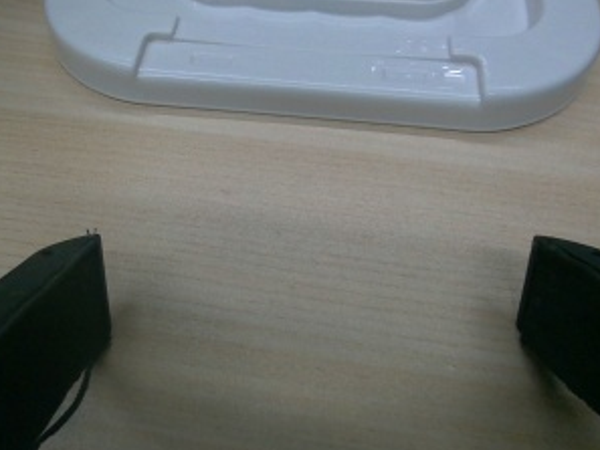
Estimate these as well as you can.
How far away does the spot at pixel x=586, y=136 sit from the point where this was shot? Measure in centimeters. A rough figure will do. approximately 13 centimeters
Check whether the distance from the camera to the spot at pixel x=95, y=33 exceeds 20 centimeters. no
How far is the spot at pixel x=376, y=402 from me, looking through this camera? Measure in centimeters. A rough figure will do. approximately 9 centimeters
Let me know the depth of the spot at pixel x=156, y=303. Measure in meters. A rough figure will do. approximately 0.10 meters
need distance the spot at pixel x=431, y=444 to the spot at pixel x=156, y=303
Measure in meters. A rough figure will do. approximately 0.07 meters
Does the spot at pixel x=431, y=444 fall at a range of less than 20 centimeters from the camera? yes
